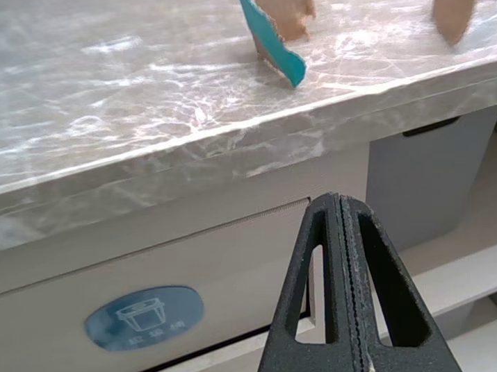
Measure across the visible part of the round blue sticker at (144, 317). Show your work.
Physical span ≈ 10.3 cm
Edges: (89, 336), (201, 299)
Span in the image = √((201 − 89)² + (336 − 299)²) = 118 px
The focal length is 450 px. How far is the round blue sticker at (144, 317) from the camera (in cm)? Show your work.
Depth = focal length × physical span / span in the image = 450 × 10.3 / 118 = 39.3 cm
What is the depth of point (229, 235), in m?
0.374
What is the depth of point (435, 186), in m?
0.622
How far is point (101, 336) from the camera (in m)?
0.411
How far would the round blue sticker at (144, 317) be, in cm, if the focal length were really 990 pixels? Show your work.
Depth = focal length × physical span / span in the image = 990 × 10.3 / 118 = 86.4 cm
